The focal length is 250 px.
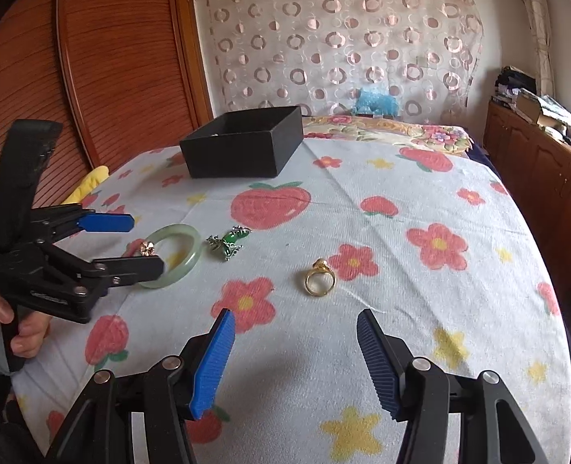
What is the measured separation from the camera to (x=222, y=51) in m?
1.794

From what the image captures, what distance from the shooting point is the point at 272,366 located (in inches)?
4.85

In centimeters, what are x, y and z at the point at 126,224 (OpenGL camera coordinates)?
(-16.2, 1.1, -21.8)

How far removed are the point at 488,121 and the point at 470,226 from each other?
2139mm

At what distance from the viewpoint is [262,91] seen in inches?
78.22

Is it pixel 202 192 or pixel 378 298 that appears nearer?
pixel 378 298

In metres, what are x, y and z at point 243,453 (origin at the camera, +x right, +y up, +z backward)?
(-0.023, -0.107, -0.085)

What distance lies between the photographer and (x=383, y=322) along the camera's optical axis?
134 millimetres

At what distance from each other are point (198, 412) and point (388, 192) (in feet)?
0.787

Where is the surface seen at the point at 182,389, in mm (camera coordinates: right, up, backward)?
(-33, -48, -62)

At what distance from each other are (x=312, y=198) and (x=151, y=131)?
114.1 cm

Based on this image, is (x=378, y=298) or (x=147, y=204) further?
(x=147, y=204)

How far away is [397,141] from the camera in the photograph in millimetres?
1054

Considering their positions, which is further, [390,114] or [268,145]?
[390,114]

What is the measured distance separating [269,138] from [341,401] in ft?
0.792

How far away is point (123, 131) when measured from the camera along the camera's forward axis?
870mm

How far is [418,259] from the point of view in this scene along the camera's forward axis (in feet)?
0.543

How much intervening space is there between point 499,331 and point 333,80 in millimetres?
2128

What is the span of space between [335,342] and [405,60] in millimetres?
2134

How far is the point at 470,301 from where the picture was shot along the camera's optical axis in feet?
0.428

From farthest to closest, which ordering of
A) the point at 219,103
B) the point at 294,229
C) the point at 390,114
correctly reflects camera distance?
the point at 219,103
the point at 390,114
the point at 294,229

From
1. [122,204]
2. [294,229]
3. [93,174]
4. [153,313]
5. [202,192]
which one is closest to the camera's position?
[153,313]

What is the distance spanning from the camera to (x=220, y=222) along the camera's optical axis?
23.1cm
